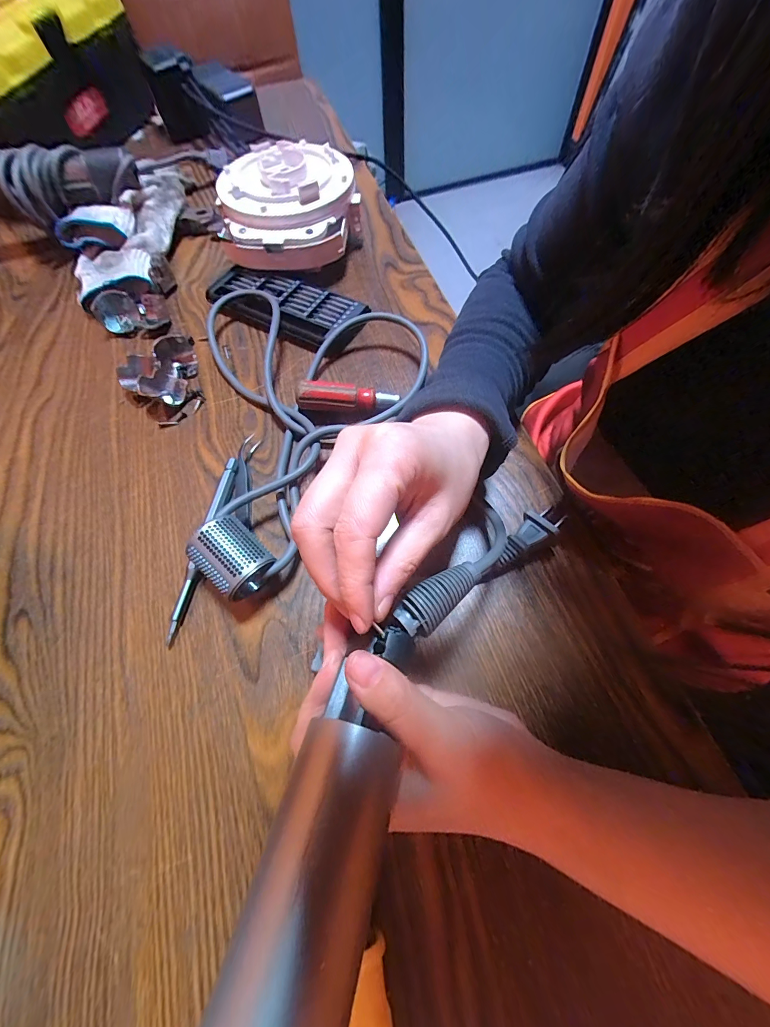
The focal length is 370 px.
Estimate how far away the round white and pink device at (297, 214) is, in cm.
40.2
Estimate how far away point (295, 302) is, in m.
0.36
